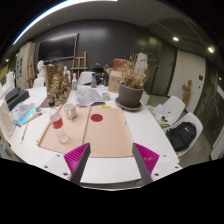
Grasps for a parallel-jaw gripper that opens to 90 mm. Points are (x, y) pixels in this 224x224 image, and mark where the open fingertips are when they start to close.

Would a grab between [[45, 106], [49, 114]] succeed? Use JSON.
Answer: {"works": false, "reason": "slips"}

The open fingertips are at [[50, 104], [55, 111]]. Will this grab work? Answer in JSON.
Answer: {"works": true}

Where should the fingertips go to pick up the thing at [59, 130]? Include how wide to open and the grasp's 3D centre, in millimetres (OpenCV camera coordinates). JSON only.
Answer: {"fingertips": [[47, 110], [58, 106]], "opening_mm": 53, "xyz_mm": [-250, -12, 305]}

